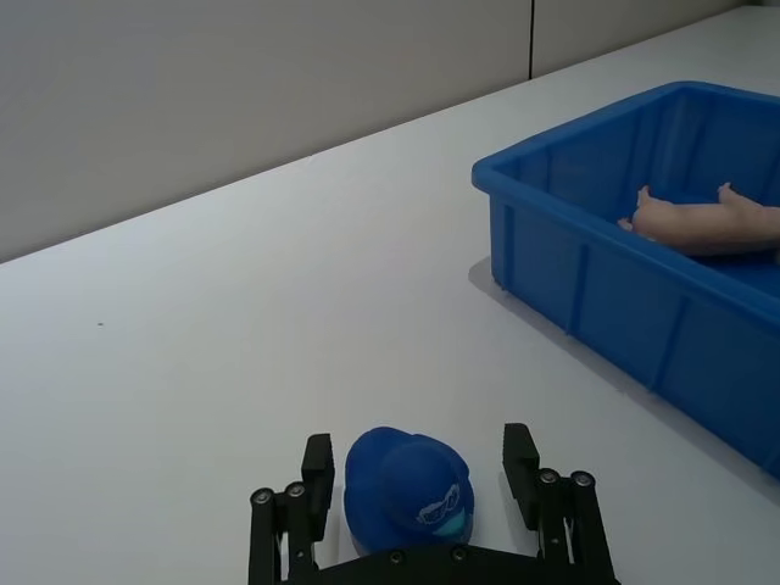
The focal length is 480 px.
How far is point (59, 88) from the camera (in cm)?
34.4
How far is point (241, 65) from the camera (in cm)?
40.2
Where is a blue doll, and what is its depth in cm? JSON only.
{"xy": [407, 484], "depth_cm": 15.0}
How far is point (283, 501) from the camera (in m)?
0.145
